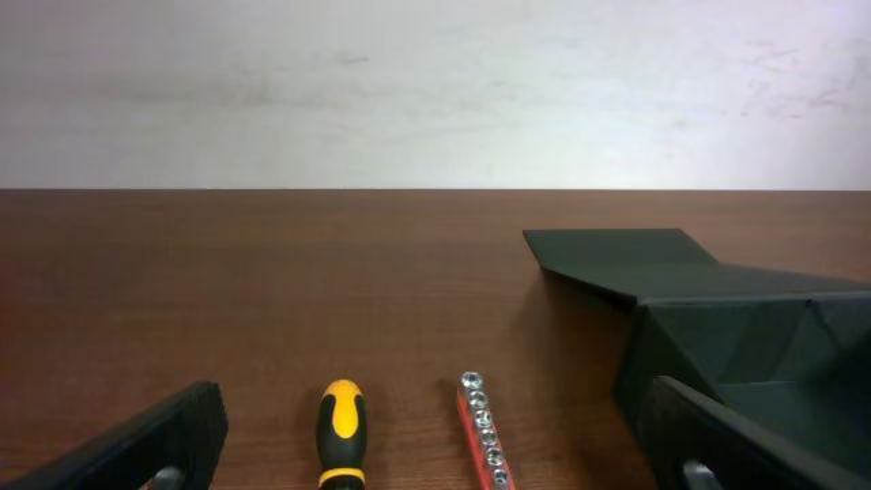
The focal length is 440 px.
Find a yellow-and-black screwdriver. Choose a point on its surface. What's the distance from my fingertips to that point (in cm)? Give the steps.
Where the fingertips would meet: at (433, 402), depth ~ 9.5 cm
Yellow-and-black screwdriver: at (340, 437), depth ~ 25.3 cm
Forward = object depth - fingertip depth = 25.3 - 9.5 = 15.8 cm
Right of the fingertips ~ -5.5 cm
Down from the fingertips ~ 7.6 cm
Straight-line distance = sqrt(forward**2 + right**2 + down**2) = sqrt(15.8**2 + (-5.5)**2 + 7.6**2) = 18.4 cm
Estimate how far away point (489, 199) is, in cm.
62.2
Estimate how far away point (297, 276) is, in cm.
44.2
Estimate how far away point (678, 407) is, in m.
0.08
